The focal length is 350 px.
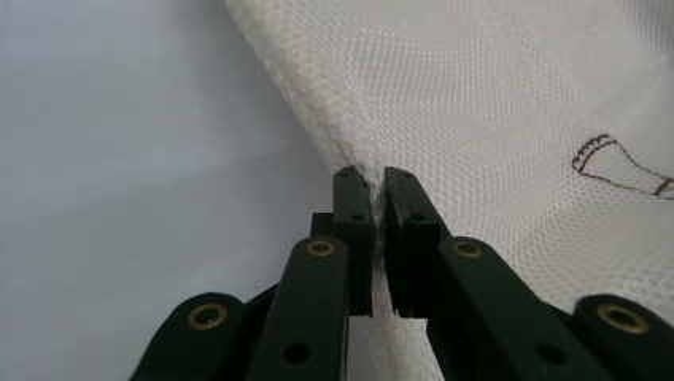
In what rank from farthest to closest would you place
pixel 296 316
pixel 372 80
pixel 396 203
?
1. pixel 372 80
2. pixel 396 203
3. pixel 296 316

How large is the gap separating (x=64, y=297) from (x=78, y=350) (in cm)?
1.7

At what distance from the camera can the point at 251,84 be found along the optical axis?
0.16 meters

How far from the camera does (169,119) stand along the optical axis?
138 millimetres

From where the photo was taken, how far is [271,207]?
14.1 centimetres

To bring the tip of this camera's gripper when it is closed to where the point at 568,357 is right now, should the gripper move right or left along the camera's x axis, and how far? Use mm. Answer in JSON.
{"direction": "right", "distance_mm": 22}

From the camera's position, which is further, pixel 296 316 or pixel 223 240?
pixel 223 240

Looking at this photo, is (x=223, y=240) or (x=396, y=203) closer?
(x=396, y=203)

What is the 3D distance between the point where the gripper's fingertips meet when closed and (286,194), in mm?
46

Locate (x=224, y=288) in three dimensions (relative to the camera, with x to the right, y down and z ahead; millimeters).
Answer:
(-40, 36, 125)

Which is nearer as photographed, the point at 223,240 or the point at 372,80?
the point at 223,240

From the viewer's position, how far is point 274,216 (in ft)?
0.46

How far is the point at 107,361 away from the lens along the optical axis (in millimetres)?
107

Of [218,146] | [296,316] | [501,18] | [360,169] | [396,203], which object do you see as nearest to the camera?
[296,316]

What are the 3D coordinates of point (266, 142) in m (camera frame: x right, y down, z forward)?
(-0.030, -0.021, 0.150)

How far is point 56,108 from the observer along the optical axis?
125mm

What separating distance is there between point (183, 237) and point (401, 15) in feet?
0.55

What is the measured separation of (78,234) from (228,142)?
2.43 inches

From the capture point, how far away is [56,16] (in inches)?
5.33

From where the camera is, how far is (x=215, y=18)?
0.16 m

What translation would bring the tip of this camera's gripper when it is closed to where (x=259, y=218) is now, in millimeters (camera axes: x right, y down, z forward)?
(-41, 5, 25)

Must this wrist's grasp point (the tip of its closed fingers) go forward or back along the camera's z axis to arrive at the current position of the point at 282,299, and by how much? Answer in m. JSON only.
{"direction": "back", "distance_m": 0.053}

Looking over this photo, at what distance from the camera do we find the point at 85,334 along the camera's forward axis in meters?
0.11

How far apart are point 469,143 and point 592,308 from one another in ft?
0.46

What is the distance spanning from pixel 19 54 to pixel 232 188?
9.0 centimetres

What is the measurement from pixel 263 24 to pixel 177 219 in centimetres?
8.1

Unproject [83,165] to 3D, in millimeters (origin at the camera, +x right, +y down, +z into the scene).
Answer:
(-90, -9, 123)
